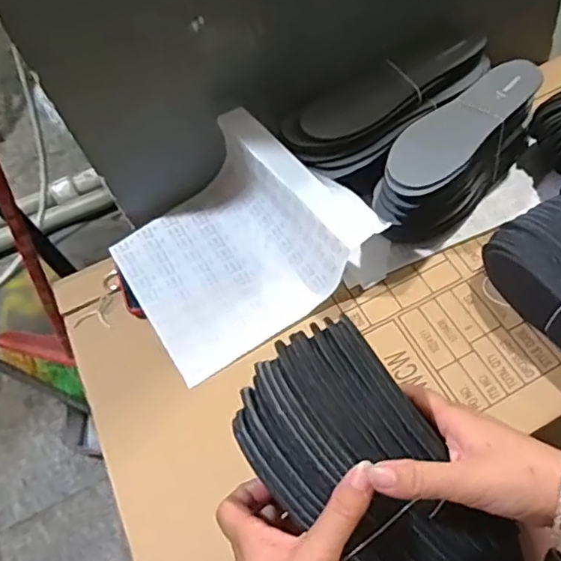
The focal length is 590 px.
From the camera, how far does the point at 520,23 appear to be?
722 mm

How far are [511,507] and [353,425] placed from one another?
3.95 inches

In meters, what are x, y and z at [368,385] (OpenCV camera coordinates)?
(0.054, 0.063, 0.346)

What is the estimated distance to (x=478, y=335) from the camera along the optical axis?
580 mm

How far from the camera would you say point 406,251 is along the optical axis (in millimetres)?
663

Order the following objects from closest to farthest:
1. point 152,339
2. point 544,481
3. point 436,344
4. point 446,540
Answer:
point 544,481
point 446,540
point 436,344
point 152,339

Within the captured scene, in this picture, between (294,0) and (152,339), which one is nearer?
(294,0)

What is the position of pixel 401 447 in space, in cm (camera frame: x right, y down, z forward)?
(7.3, 10.0, 34.1)

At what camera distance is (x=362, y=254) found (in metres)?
0.67

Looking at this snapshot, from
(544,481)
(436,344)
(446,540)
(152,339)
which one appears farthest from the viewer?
(152,339)

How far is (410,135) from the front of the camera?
625mm

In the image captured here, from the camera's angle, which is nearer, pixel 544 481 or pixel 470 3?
pixel 544 481

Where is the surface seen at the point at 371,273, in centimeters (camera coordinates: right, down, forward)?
(10.5, -0.7, 65.0)

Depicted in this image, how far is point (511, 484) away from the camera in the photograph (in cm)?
30.3

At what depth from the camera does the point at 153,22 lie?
598 mm

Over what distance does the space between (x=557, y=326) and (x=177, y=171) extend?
45.8 centimetres

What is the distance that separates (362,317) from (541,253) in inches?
7.71

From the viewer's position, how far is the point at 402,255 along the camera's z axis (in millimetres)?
661

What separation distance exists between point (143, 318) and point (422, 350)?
1.007ft

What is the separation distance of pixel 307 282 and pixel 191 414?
0.585 ft

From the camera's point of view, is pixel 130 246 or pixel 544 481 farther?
pixel 130 246

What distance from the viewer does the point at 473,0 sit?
0.68 metres

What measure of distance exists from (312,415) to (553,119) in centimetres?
50.6
